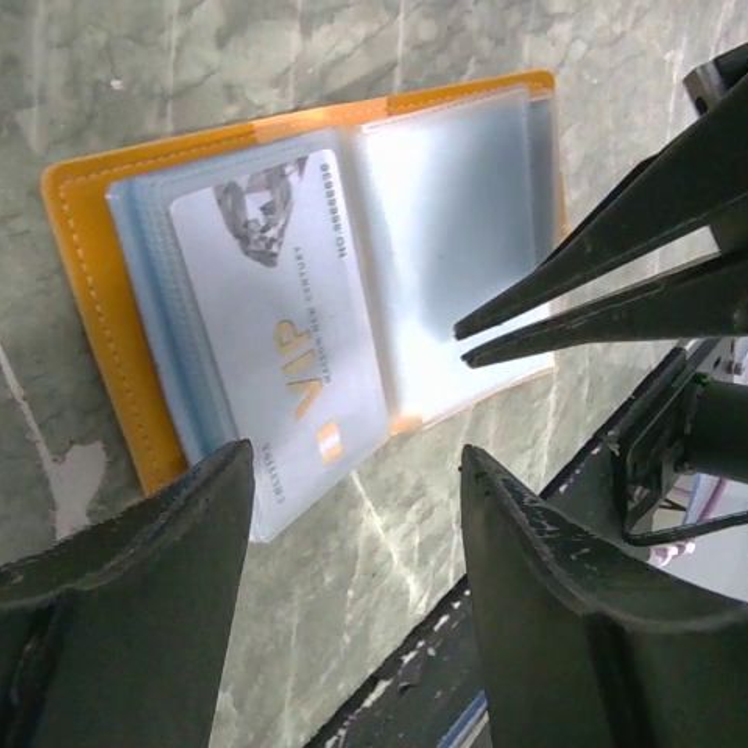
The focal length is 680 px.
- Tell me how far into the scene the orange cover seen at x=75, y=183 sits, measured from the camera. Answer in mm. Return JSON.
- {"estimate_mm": 131}
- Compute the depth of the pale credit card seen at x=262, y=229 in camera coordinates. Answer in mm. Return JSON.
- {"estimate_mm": 159}
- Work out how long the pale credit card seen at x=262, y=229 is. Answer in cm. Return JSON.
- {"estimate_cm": 8.7}
